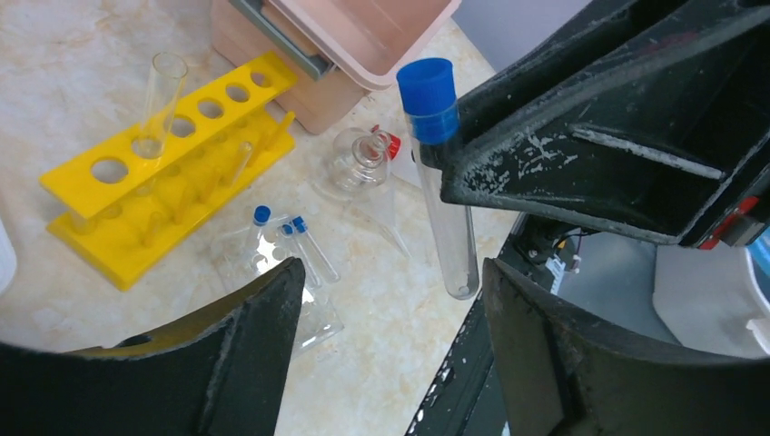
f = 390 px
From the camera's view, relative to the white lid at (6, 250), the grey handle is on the right.
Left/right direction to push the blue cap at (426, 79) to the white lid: left.
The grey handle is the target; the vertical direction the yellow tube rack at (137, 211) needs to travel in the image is up.
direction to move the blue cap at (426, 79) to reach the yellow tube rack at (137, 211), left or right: left
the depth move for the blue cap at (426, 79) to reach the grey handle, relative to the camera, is farther
